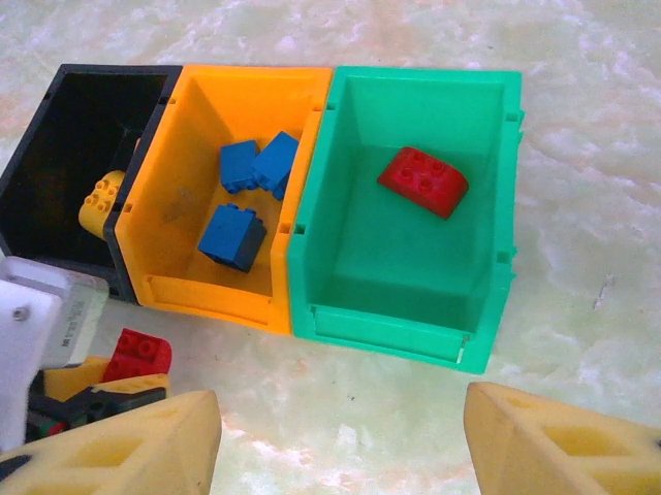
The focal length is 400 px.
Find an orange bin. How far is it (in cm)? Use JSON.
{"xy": [221, 105], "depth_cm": 32.6}
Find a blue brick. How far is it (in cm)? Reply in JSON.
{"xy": [234, 234], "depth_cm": 29.5}
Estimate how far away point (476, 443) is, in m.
0.086
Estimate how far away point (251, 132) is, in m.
0.355
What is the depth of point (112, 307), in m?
0.335
